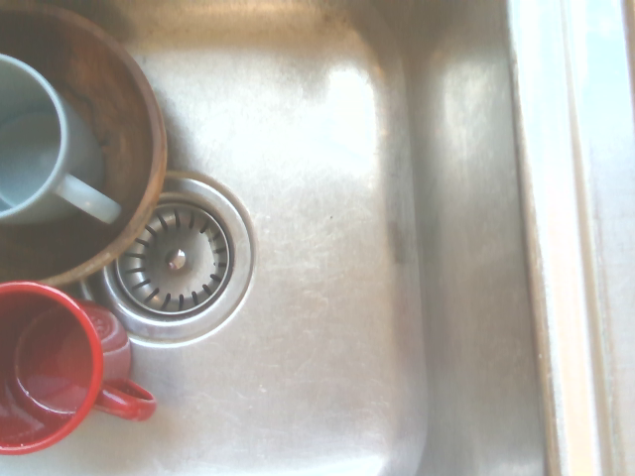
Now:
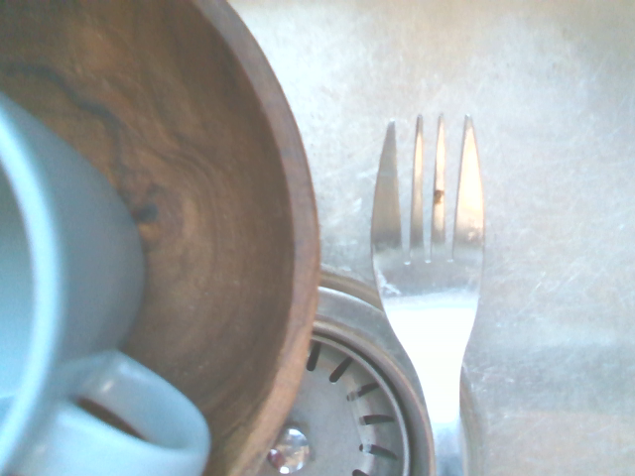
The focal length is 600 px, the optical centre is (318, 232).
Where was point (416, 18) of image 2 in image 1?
[238, 45]
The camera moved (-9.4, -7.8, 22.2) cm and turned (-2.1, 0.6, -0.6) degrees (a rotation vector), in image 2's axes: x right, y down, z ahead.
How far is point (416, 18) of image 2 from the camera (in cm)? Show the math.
In image 1: (238, 45)
Lens distortion: small
Corrected for the turn = (238, 45) rotated by (2.1, -0.6, 0.6) degrees = (233, 19)
Disparity in x = 233 - 416 = -183 px
Pixels from centre = 233 - 318 = -85 px
Depth = (focal length * move right - pixels from centre * move ahead) / disparity = (600 * (-9.4) - (-85) * 22.2) / (-183) = (-5640 - (-1887)) / (-183) = -3753 / (-183) = 20.5 cm
